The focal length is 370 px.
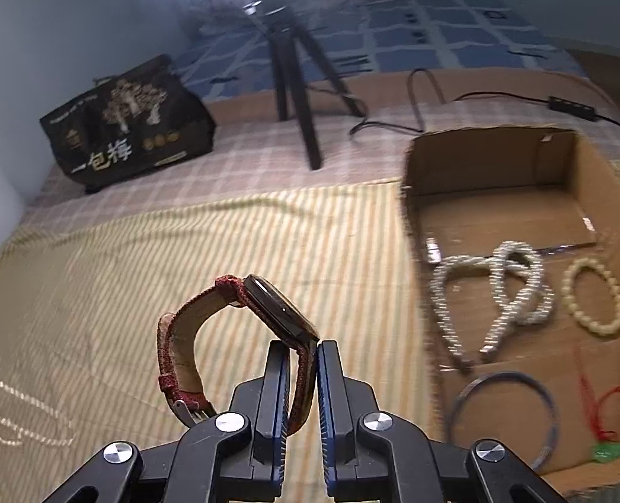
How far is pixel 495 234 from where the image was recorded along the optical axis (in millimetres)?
264

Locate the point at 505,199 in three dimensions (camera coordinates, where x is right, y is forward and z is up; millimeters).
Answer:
(171, 284, 46)

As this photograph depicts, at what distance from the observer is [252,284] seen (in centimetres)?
11.7

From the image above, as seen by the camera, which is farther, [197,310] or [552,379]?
[552,379]

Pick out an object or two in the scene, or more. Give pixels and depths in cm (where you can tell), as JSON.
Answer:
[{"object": "red-corded green pendant", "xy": [610, 449]}, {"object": "pearl necklace", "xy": [505, 302]}, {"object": "blue bangle", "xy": [502, 416]}, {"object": "red-strapped watch", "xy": [239, 325], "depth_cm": 27.5}, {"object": "bead bracelet", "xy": [597, 298]}]

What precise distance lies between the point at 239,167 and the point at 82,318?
0.25 m

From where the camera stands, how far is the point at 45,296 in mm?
354

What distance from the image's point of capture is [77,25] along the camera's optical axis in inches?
23.20

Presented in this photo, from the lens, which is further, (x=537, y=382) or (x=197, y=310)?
(x=537, y=382)

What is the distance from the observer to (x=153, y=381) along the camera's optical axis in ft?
0.85

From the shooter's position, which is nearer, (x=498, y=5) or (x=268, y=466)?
(x=268, y=466)

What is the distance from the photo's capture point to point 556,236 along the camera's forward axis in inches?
9.72

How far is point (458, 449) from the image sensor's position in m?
0.07

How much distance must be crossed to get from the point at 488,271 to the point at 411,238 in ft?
0.27

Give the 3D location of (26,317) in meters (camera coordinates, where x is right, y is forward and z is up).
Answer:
(-0.343, 0.340, -0.079)

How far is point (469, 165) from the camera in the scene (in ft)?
0.93

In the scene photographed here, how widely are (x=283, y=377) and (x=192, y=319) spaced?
0.148 ft

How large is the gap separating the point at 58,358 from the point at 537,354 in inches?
16.36
